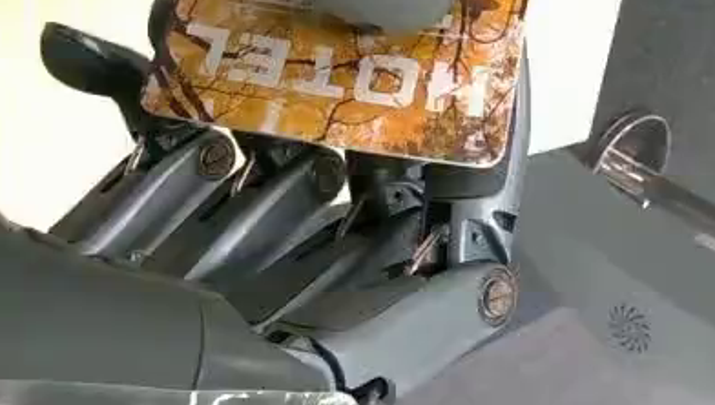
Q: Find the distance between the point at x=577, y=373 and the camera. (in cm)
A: 256.1
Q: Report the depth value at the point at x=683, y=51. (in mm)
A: 2025
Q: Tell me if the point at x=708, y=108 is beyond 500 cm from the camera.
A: No.
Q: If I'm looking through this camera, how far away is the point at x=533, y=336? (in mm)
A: 2296
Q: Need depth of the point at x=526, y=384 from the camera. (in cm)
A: 239.5
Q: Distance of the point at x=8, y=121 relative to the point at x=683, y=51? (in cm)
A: 200.9
